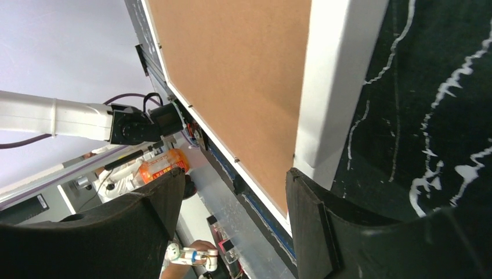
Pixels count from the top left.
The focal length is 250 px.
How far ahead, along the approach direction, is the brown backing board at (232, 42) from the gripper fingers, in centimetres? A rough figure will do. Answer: 9 cm
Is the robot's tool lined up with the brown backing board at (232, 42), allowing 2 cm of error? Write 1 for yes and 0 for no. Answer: 0
